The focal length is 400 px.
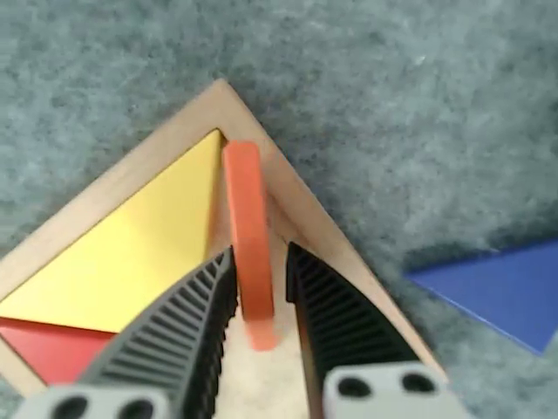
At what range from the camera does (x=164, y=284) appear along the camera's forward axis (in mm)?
122

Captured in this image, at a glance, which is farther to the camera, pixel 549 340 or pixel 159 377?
pixel 549 340

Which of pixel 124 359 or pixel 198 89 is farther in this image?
pixel 198 89

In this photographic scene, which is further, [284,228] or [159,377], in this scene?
[284,228]

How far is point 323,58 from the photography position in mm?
111

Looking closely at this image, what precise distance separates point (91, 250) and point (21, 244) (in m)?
0.021

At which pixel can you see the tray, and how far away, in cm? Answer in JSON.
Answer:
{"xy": [307, 205], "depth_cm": 11.5}

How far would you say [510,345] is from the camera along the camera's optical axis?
127 millimetres

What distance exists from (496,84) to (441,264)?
0.053 m

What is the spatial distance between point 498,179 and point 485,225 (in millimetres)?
14

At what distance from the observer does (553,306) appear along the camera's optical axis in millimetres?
114

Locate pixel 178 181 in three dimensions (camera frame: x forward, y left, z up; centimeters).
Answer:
(11.2, 2.6, 0.7)

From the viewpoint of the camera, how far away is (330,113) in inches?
4.50

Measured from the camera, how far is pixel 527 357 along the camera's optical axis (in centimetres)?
12.8

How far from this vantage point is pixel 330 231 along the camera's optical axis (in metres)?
0.117

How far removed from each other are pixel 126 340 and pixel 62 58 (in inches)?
3.16

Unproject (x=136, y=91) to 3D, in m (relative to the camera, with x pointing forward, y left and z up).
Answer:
(0.114, 0.038, 0.032)

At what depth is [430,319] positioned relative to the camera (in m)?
0.127
